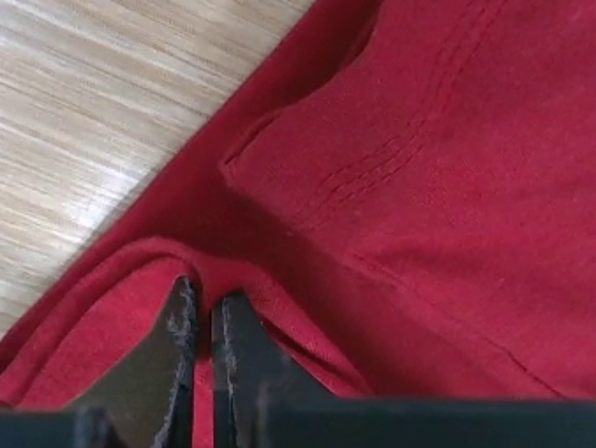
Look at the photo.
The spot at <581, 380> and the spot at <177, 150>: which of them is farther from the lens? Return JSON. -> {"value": "spot at <581, 380>"}
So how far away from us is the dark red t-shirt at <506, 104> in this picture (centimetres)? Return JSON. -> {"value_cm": 16.5}
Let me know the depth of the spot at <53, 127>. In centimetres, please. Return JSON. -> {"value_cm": 15.7}
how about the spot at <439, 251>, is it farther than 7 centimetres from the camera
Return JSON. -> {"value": true}
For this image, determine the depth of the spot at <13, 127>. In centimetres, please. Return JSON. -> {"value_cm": 15.6}
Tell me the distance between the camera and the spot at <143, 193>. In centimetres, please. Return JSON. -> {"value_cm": 16.9}
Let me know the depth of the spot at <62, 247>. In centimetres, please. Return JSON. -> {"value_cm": 17.4}
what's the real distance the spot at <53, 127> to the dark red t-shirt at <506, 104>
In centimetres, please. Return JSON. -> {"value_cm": 10.6}
